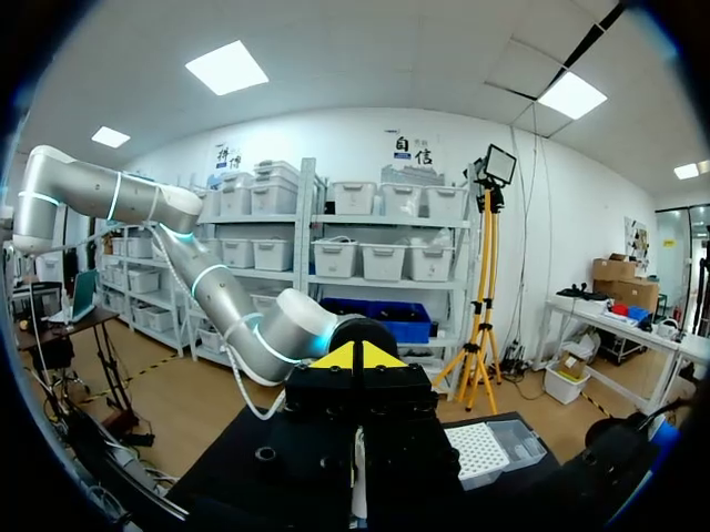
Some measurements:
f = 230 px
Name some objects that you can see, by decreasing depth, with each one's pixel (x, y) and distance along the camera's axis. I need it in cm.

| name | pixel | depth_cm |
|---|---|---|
| white storage bin | [210, 339] | 174.0 |
| white storage bin | [235, 253] | 169.5 |
| white storage bin | [263, 304] | 164.3 |
| white storage bin | [269, 254] | 164.2 |
| yellow tripod | [482, 330] | 163.2 |
| white storage bin | [270, 198] | 160.6 |
| white storage bin | [399, 200] | 154.4 |
| white storage bin | [351, 197] | 153.8 |
| white storage bin | [333, 258] | 150.4 |
| white storage bin | [444, 203] | 149.7 |
| white storage bin | [381, 262] | 146.2 |
| white storage bin | [426, 263] | 145.6 |

